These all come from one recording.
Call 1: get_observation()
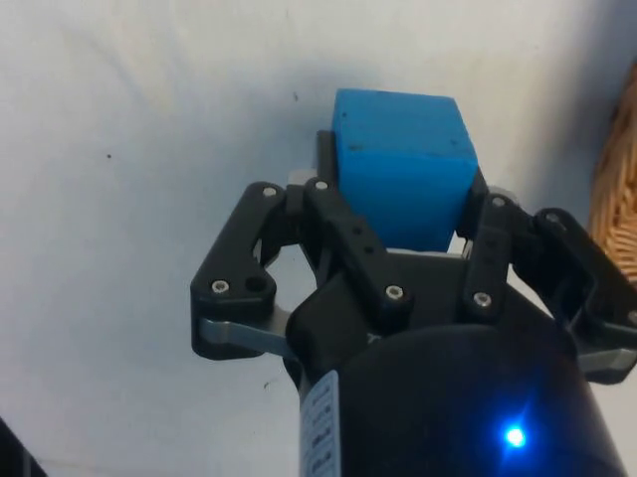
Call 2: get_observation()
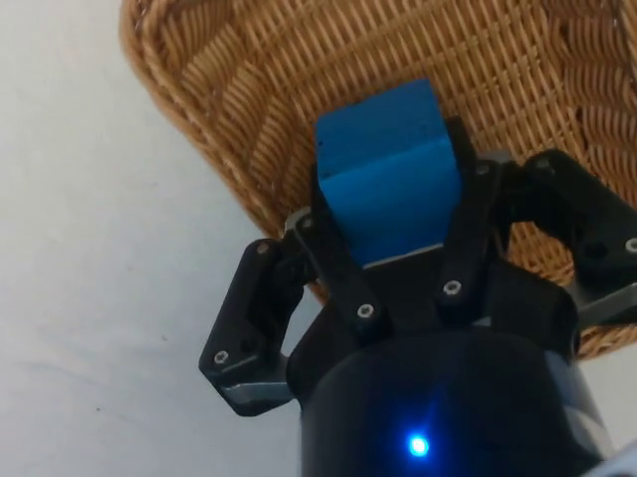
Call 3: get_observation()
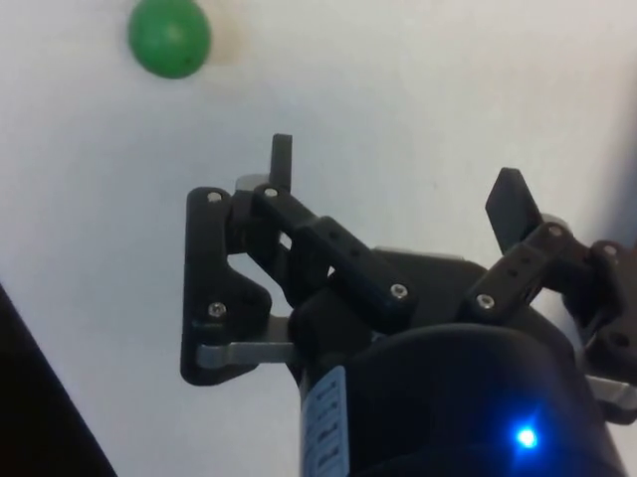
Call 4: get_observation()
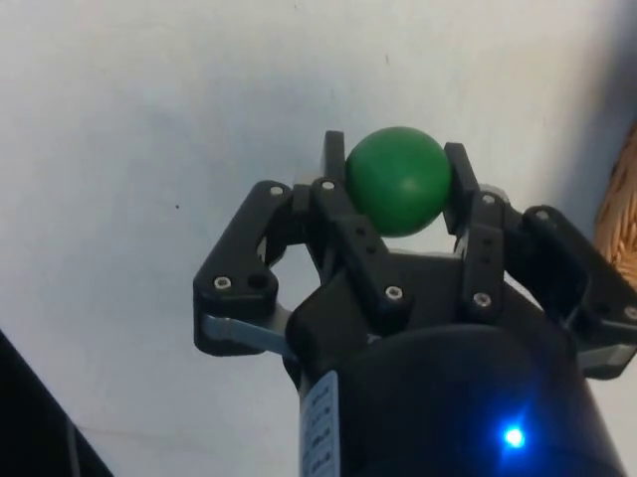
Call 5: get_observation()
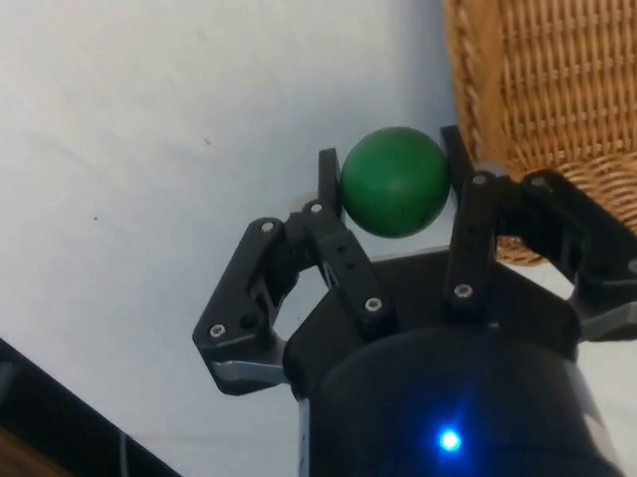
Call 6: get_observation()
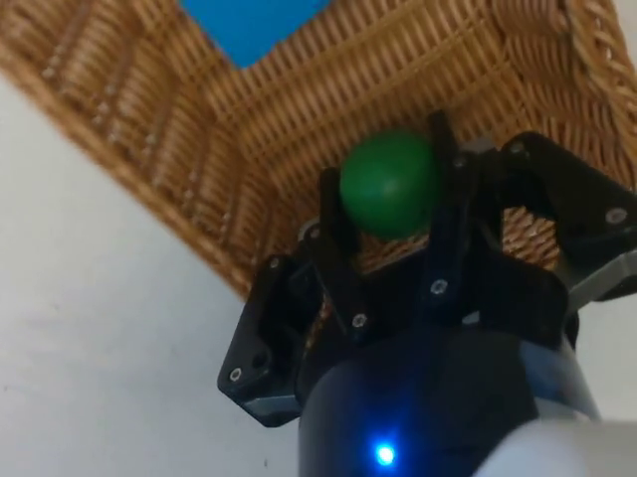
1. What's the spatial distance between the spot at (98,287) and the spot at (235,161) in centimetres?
15.0
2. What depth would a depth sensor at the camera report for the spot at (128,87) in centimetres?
24.6
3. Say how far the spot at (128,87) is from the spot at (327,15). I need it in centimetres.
8.7
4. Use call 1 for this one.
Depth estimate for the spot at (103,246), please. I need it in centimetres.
39.0
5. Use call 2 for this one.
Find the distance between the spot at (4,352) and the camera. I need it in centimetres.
46.0
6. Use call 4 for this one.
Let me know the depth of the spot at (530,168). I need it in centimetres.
38.7
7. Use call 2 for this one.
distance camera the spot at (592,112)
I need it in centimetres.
30.1
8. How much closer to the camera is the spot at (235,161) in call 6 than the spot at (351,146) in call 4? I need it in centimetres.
8.4
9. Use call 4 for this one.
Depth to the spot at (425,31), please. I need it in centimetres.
32.9
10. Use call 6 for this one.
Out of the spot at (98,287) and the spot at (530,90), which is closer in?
spot at (530,90)
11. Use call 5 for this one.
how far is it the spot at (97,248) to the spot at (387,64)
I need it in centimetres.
25.9
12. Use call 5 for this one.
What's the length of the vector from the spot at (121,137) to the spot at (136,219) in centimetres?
6.9
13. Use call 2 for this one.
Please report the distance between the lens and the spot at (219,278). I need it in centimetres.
40.6
